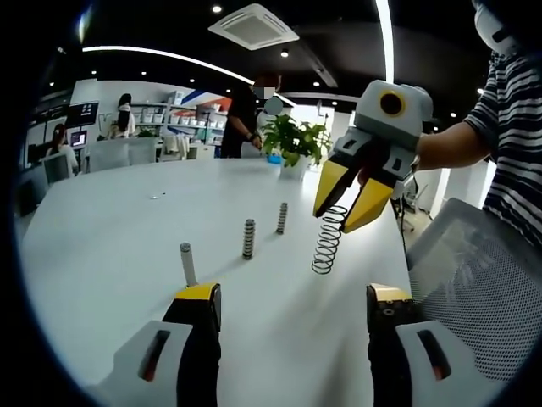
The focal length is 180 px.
Q1. Camera distance of the spot at pixel (208, 174)? Measure in metres. Tell me briefly.
A1. I'd say 0.704 m.

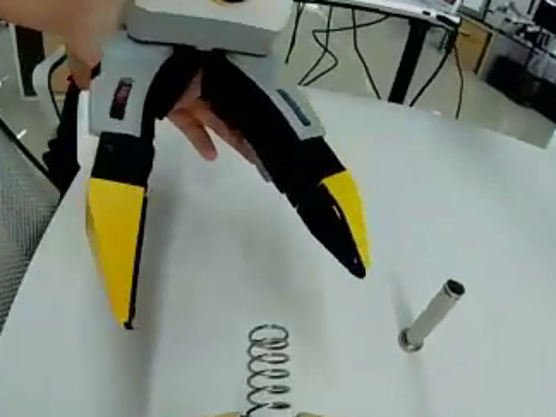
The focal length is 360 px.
Q2. Camera distance of the spot at pixel (428, 354)? Measure in metres. Tell me briefly.
A2. I'd say 0.209 m.

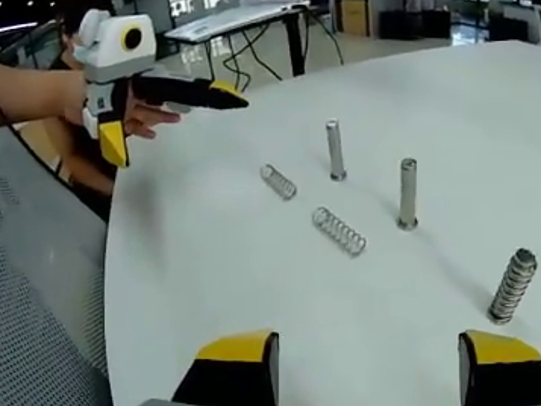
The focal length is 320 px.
Q3. Camera distance of the spot at pixel (276, 327)? Measure in metres. Tell me briefly.
A3. I'd say 0.202 m.

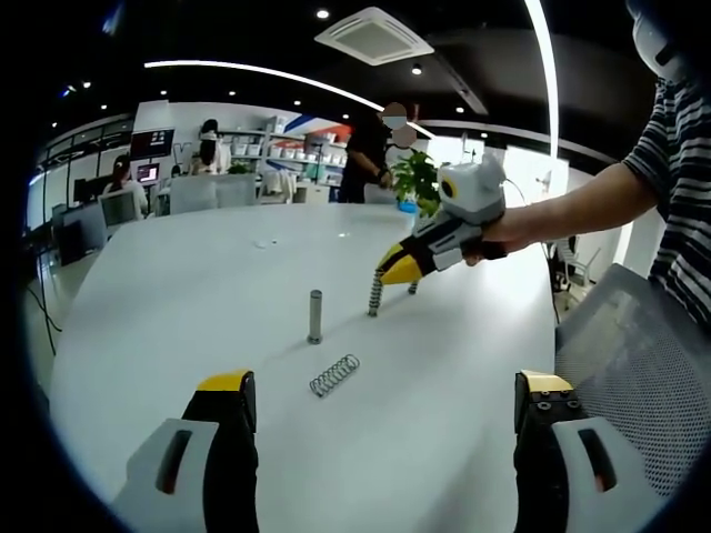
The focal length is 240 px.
Q4. Camera distance of the spot at pixel (284, 362)? Measure in metres. Tell me briefly.
A4. I'd say 0.198 m.

